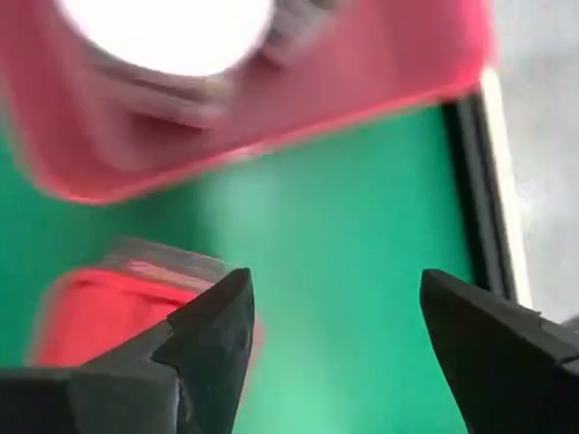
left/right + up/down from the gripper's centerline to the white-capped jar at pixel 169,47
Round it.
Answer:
5 centimetres to the left, 6 centimetres up.
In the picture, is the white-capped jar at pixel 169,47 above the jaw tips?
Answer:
Yes.
